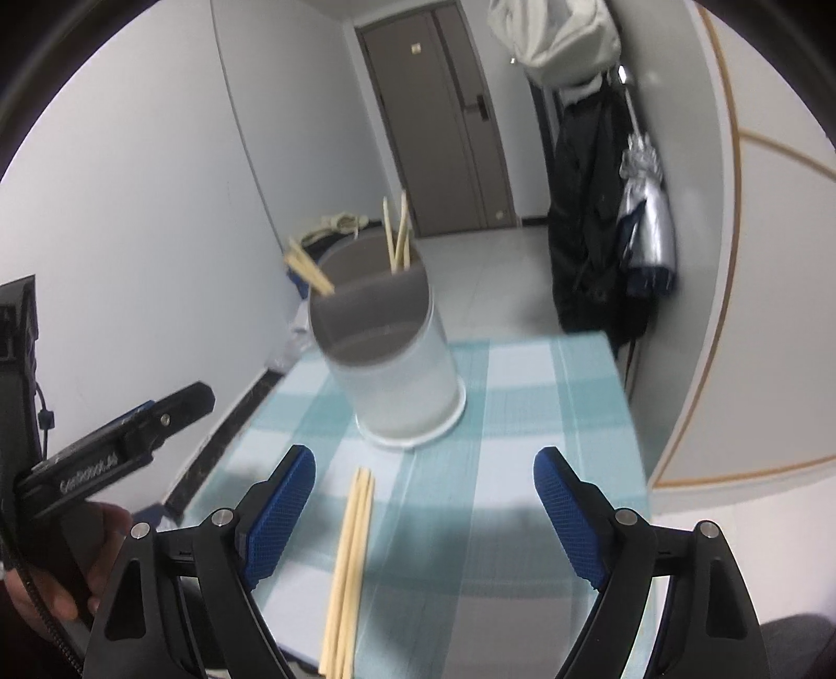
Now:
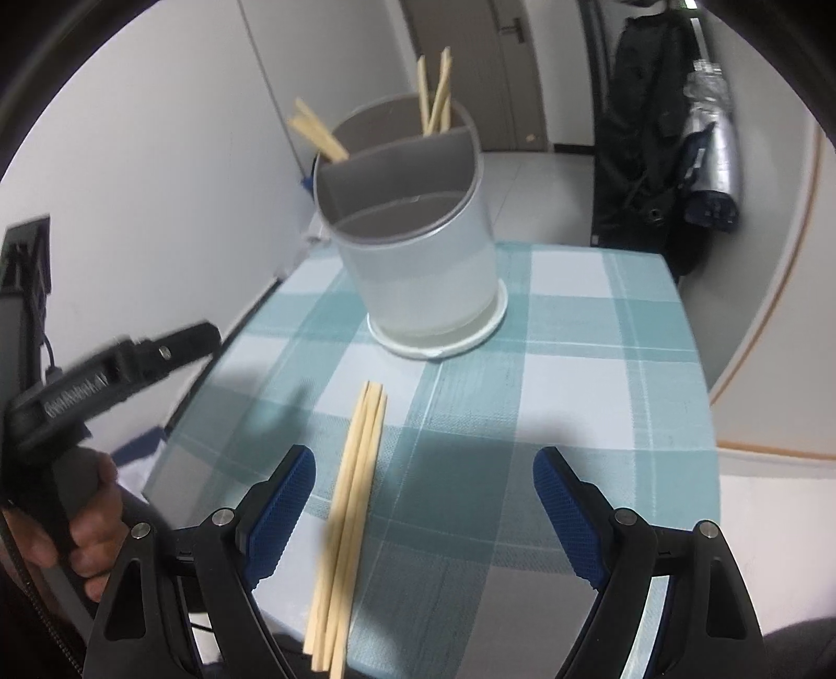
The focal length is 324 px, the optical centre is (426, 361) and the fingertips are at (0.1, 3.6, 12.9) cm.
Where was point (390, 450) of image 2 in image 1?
[379, 519]
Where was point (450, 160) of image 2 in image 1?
[411, 295]
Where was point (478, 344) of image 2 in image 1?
[444, 435]
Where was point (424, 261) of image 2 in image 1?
[397, 375]
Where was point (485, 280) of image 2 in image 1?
[446, 382]
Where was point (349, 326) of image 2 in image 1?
[340, 423]
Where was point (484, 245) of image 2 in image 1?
[444, 354]
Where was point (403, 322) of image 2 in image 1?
[384, 422]
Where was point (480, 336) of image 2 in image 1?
[445, 427]
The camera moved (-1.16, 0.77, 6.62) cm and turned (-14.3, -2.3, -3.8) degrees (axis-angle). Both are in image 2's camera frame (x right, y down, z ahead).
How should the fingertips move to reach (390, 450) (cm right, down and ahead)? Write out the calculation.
Same point in image 1: (379, 519)
Lens distortion: too large to triangulate
Depth ≈ 19.6 cm
Right of the camera ≈ -2.2 cm
Down from the camera ≈ 5.6 cm
From the fingertips = (right, down, depth) - fingertips = (-2.2, 5.6, 19.6) - (0.1, 3.6, 12.9) = (-2.3, 2.0, 6.7) cm
Between the fingers? no
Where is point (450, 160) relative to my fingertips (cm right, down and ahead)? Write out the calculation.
Same point in image 1: (411, 295)
Lens distortion: too large to triangulate
Depth ≈ 18.1 cm
Right of the camera ≈ 1.6 cm
Down from the camera ≈ -13.1 cm
From the fingertips = (right, down, depth) - fingertips = (1.6, -13.1, 18.1) - (0.1, 3.6, 12.9) = (1.5, -16.7, 5.2) cm
Between the fingers? no
